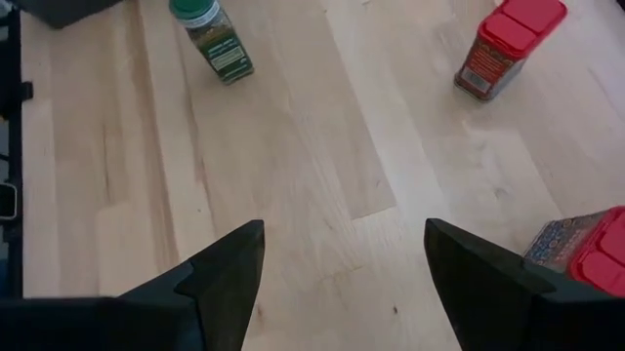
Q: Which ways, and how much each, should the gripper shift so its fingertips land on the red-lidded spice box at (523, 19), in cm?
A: right: 16.6, up: 8.7 and forward: 19.6
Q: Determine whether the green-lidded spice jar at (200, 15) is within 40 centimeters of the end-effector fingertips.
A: yes
